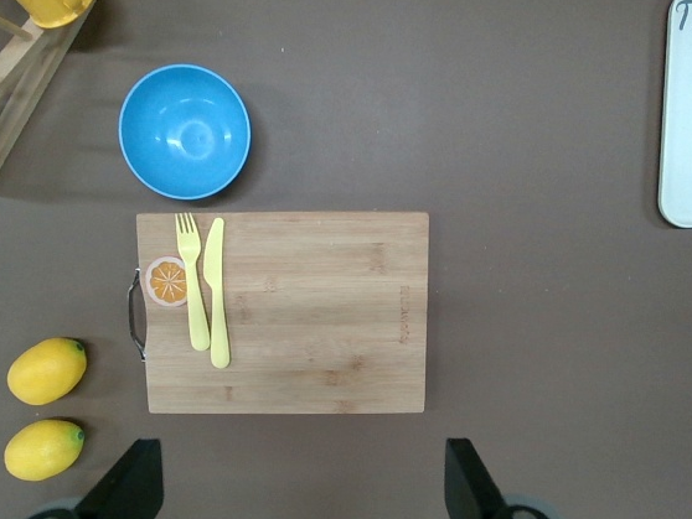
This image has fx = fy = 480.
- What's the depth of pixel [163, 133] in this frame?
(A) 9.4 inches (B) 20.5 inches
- B
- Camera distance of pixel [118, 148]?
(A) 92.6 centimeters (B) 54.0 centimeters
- B
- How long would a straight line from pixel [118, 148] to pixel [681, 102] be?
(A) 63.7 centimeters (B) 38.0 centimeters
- A
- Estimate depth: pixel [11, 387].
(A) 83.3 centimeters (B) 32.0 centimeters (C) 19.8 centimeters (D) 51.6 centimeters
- D
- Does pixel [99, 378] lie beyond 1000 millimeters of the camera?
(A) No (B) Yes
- A
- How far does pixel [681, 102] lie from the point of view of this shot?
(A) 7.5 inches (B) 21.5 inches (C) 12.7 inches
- B
